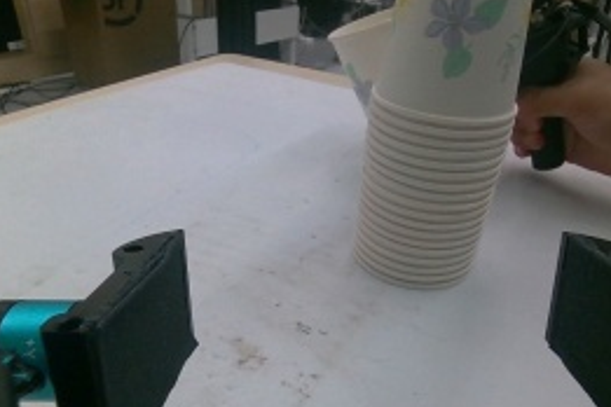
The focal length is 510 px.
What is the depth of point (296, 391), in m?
0.211
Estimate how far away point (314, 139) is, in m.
0.450
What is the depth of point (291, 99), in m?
0.539
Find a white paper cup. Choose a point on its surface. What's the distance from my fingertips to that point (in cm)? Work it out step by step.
Where the fingertips would meet: at (368, 290), depth ≈ 11.4 cm
White paper cup: at (450, 66), depth ≈ 21.6 cm
Ahead = object depth - fingertip depth = 21.6 - 11.4 = 10.2 cm
Right of the fingertips ≈ 4.4 cm
Down from the fingertips ≈ -8.9 cm
Straight-line distance = sqrt(ahead^2 + right^2 + down^2) = sqrt(10.2^2 + 4.4^2 + (-8.9)^2) = 14.2 cm
